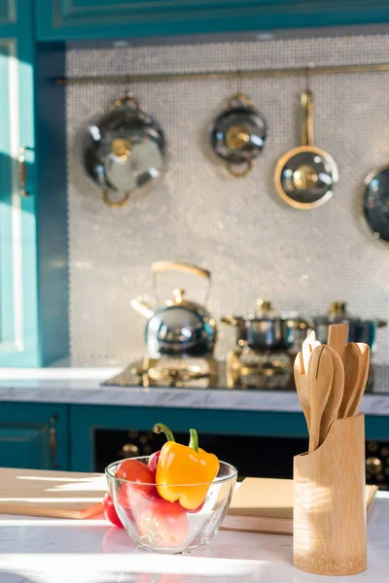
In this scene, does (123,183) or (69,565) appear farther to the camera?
(123,183)

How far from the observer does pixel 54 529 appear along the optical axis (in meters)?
1.21

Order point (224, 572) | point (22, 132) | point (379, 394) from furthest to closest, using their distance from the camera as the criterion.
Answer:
point (22, 132) > point (379, 394) > point (224, 572)

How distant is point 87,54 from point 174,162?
1.61 ft

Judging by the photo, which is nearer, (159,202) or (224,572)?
(224,572)

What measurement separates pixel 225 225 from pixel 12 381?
91 centimetres

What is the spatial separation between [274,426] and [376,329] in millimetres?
705

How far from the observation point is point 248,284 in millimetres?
2854

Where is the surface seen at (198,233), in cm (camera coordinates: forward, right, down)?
(288, 2, -20)

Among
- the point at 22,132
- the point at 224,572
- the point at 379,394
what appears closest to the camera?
the point at 224,572

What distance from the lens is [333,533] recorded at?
3.36 feet

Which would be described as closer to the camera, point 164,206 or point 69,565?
point 69,565

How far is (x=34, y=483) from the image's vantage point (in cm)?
141

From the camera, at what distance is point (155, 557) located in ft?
3.54

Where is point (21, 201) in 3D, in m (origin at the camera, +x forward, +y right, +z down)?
(2.64, -0.55, -0.29)

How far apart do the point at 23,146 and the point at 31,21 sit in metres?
0.39

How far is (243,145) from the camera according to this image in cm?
280

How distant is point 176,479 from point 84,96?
212cm

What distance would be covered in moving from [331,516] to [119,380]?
1.42 m

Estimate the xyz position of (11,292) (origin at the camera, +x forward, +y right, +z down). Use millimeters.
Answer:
(2674, -591, 5)

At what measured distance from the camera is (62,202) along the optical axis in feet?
9.56

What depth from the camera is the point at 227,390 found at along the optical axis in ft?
7.38

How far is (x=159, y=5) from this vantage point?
2.50 m
